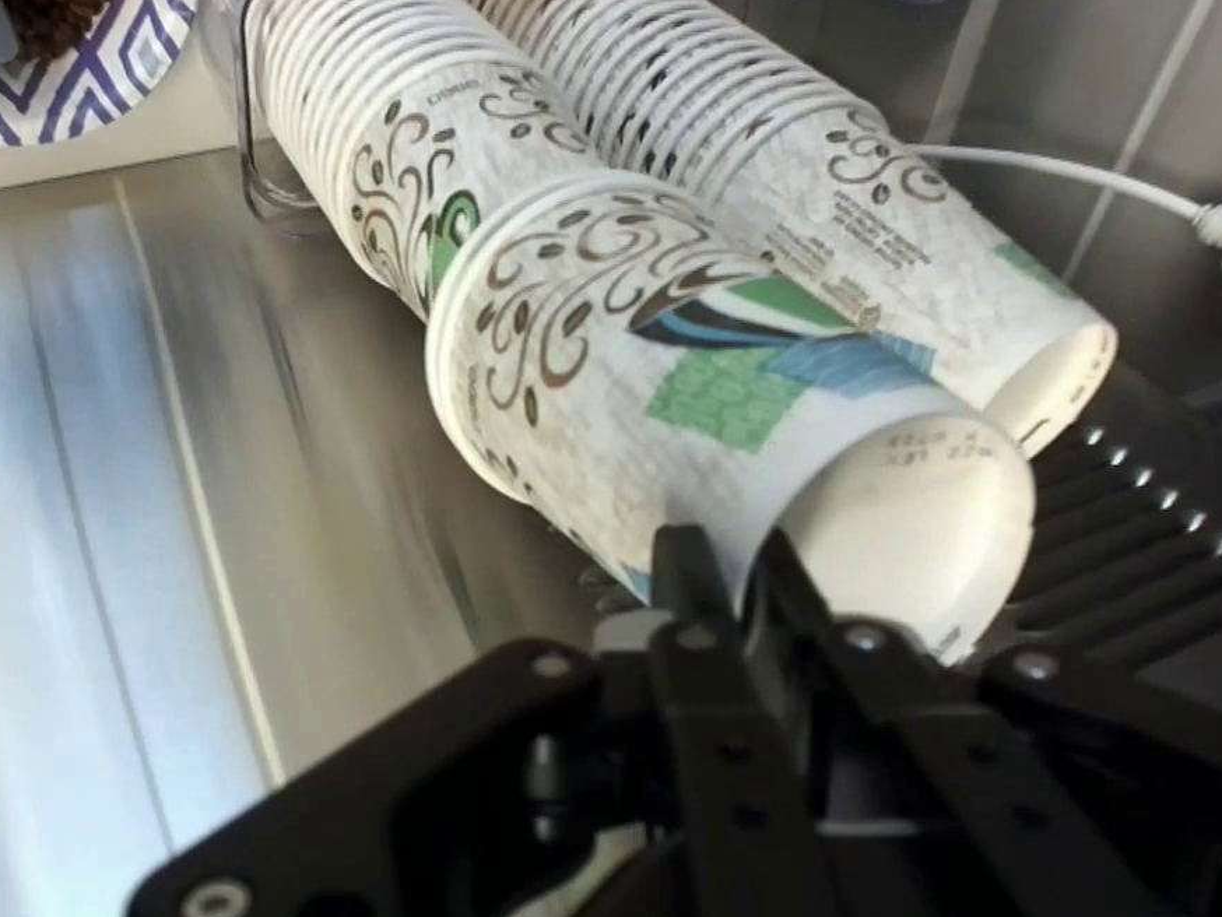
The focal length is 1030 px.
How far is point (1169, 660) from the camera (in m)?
0.32
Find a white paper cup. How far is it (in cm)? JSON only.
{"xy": [663, 396], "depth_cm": 18.1}
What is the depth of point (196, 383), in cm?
38.2
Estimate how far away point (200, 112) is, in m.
0.46
